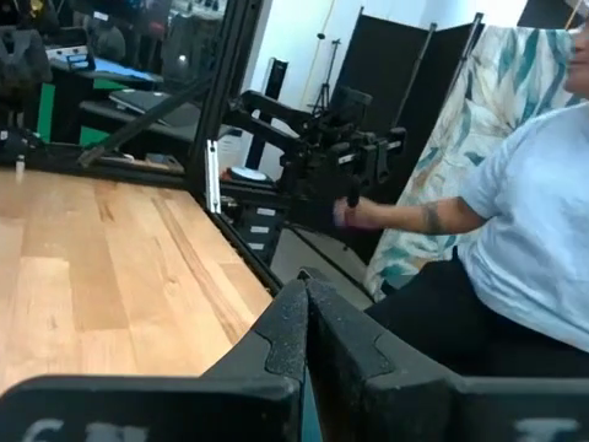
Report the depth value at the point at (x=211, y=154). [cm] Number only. 77.5
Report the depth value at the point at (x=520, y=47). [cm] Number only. 233.4
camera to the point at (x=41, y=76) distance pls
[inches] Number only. 18.8
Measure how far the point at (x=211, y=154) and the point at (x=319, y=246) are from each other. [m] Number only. 2.656
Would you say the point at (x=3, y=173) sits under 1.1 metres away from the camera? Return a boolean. true
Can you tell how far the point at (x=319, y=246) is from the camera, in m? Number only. 3.383
